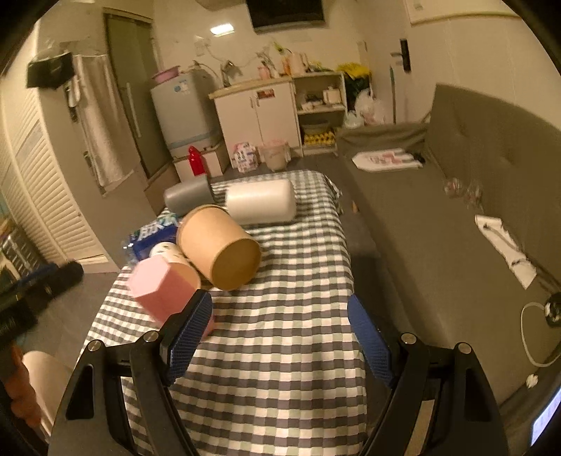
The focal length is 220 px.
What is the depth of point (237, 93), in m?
1.608
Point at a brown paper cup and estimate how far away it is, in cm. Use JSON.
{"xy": [227, 255], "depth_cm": 23.1}
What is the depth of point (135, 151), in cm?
128.5
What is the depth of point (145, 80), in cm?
136.0
